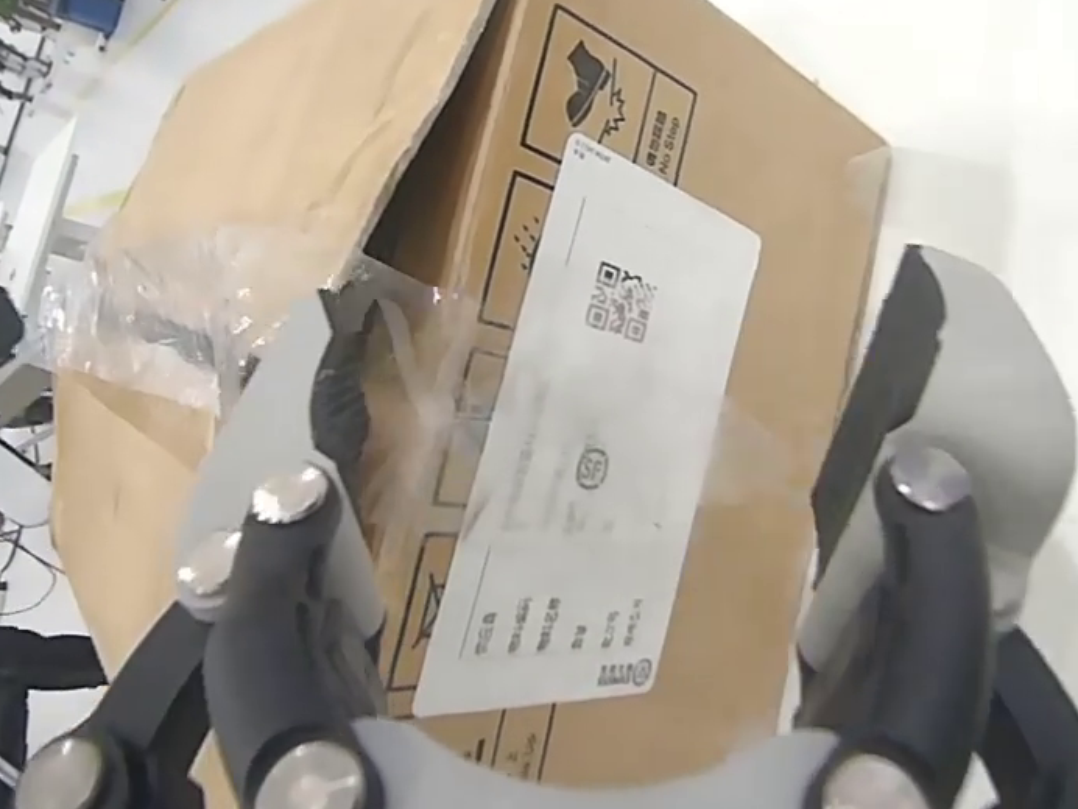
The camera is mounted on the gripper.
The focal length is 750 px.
From the image, estimate how long the white label really is. (in cm) Digits only.
13.2
distance camera the cardboard box
(in cm) Digits only.
17.6
How far does the white label lie from the point of view of this shot in cm? Digits only.
18.1
